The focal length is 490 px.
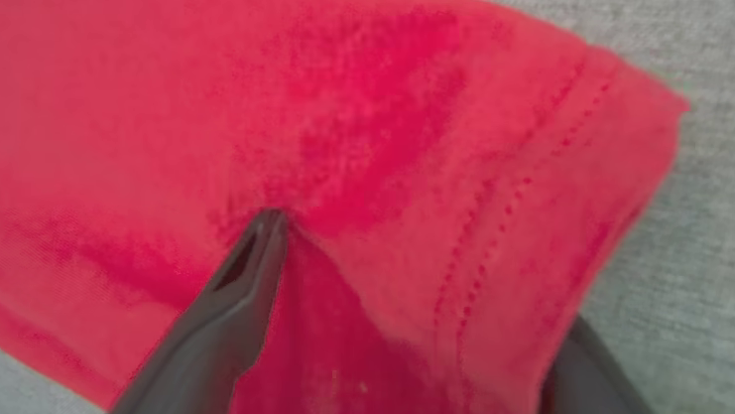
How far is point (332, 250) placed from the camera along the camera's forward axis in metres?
0.10

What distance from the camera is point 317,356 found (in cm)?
11.2

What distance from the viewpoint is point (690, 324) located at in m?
0.09

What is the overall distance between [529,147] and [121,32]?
10.5cm

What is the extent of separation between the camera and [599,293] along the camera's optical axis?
0.09 m

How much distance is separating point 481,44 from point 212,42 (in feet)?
0.21

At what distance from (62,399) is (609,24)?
19.8cm

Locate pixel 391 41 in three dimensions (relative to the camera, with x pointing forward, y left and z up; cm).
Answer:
(9.3, -0.4, 3.2)

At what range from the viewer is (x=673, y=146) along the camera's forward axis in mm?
79

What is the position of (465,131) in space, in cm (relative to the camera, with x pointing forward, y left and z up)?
(8.8, -1.8, 1.4)

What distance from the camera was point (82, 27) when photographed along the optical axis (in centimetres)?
12.6

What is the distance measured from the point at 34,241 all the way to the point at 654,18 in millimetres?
172

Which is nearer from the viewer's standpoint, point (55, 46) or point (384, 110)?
point (384, 110)

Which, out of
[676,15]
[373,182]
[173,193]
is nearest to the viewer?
[676,15]

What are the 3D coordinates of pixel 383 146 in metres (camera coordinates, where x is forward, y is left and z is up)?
(0.097, -0.003, 0.012)

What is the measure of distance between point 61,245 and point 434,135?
12.0 cm

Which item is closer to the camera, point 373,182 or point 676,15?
point 676,15

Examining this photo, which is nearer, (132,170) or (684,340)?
(684,340)

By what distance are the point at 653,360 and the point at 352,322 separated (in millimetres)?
58

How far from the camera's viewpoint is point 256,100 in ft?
0.36

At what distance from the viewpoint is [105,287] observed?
0.458 feet

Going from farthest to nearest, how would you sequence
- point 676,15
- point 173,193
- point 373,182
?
point 173,193, point 373,182, point 676,15

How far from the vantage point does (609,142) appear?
0.08m
